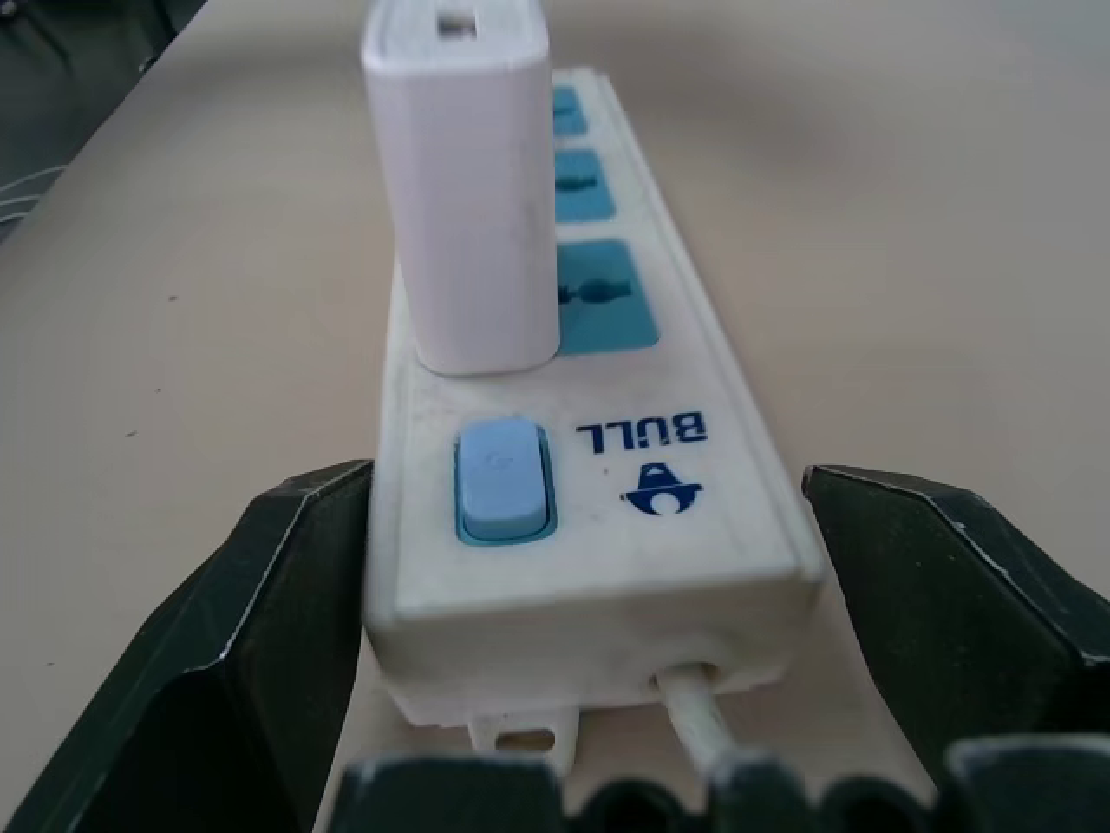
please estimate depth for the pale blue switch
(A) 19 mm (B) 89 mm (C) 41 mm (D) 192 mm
B
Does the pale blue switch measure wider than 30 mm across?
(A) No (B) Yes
A
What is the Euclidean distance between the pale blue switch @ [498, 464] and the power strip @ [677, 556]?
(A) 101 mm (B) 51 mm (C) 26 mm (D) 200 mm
C
